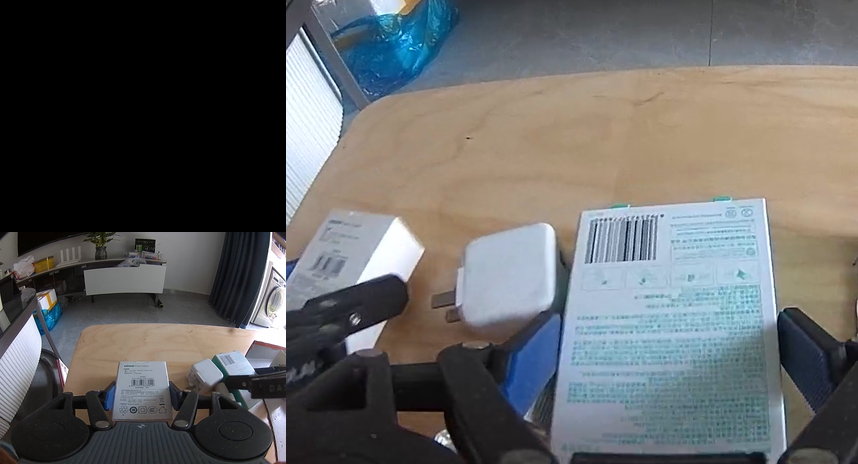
- Please tell me the depth of the surface at (372,221) as seen from the camera. Answer in millimeters. Just the number.
= 215
- From the camera's point of view, is the surface at (499,422) or the surface at (809,376) farther away?
= surface at (809,376)
- Could you check which is nearer to the camera, the white box at (355,247) or the surface at (662,290)?
= surface at (662,290)
- Of the two, the surface at (337,65) and the surface at (782,434), which one is farther back?
= surface at (337,65)
- depth of the surface at (684,425)
Answer in millimeters. Just the number.
= 126
- The surface at (372,221) to the white box at (355,247), how far? Answer in millimeters. Just the number.
= 15
